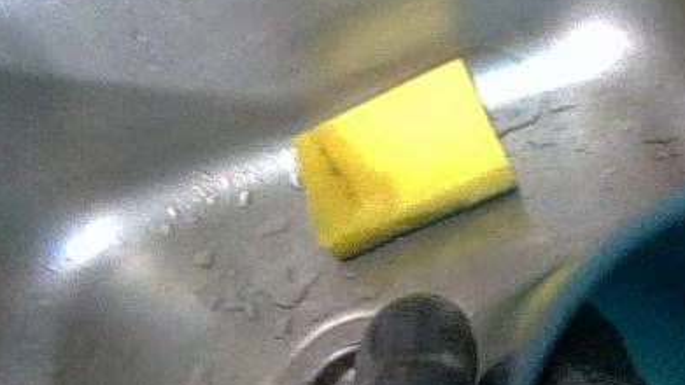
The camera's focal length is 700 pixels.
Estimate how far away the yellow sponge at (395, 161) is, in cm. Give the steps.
True size ≈ 9.0 cm
Endpoints: (308, 199), (487, 122)
Apparent size = sqrt((487 - 308)^2 + (199 - 122)^2) = 195 px
Depth = focal length * true size / apparent size = 700 * 9.0 / 195 = 32.3 cm
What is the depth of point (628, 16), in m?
0.307
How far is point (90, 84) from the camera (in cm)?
32.1
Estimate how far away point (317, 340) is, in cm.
32.4
